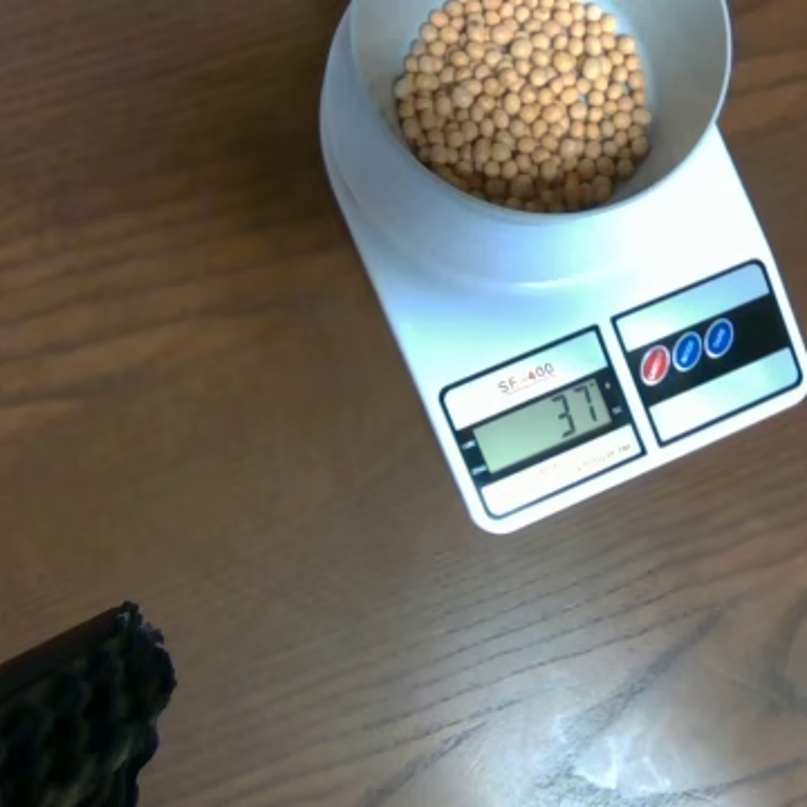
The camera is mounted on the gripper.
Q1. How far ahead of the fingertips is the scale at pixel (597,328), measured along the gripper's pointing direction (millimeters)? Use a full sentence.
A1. Along where the gripper points, the separation between its tips and the scale at pixel (597,328) is 199 mm.

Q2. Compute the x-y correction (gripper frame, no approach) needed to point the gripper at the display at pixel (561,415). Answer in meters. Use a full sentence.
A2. The in-plane displacement from the gripper axis to the display at pixel (561,415) amounts to 0.020 m right and 0.057 m down.

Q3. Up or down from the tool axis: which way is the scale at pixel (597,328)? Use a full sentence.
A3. To aim directly at the scale at pixel (597,328), the end effector must shift, in its own frame, down.

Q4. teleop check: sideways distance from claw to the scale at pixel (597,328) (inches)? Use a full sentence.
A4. For the fingers to line up with the scale at pixel (597,328), the hand should shift 1.3 in right.

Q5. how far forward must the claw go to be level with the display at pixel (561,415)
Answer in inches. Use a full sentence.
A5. The gripper's remaining advance to be level with the display at pixel (561,415) is 7.2 in.

